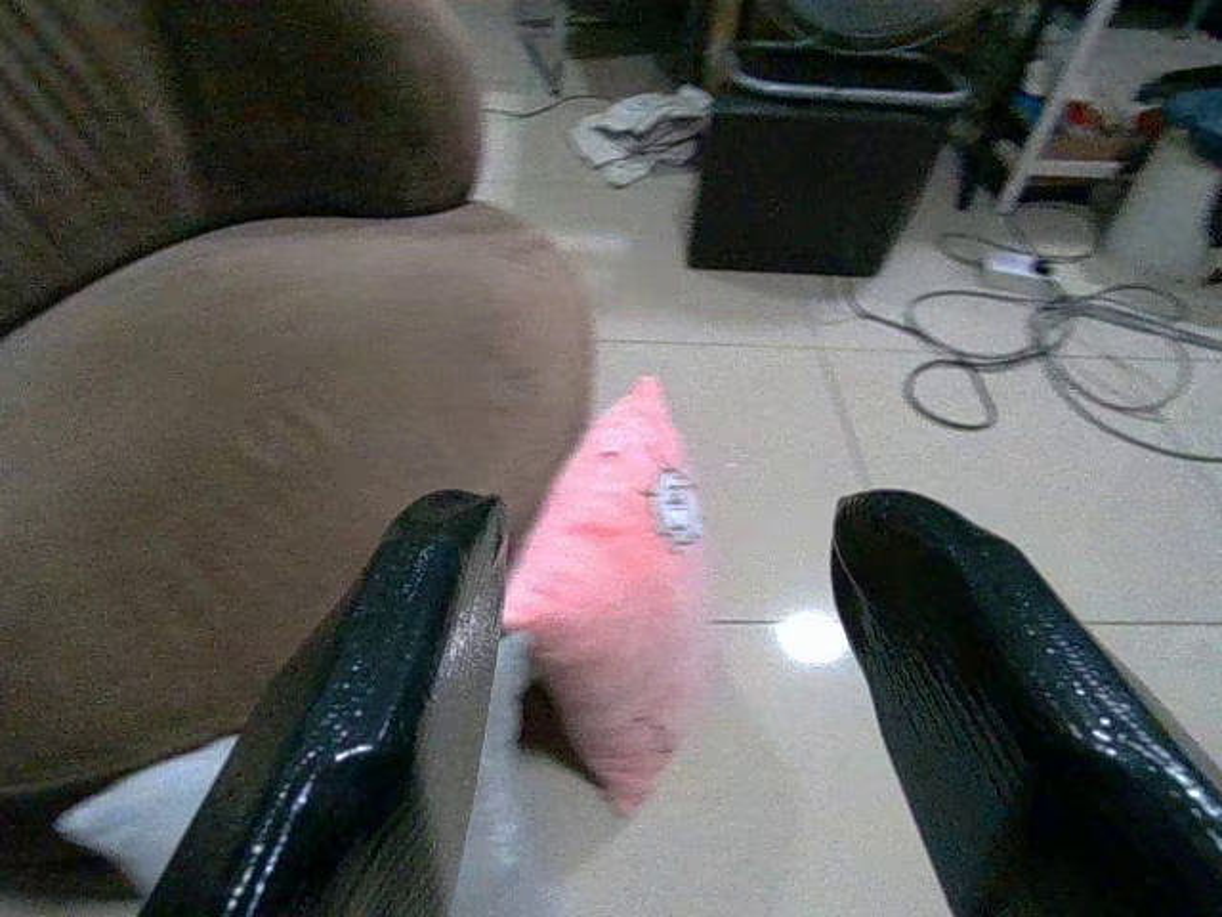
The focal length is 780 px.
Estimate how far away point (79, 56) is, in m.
0.702
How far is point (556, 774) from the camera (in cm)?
80.4
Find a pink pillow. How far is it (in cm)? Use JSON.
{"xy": [608, 577], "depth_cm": 60.7}
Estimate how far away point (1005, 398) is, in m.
1.233
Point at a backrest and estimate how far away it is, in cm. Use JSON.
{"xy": [163, 123], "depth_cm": 76.7}
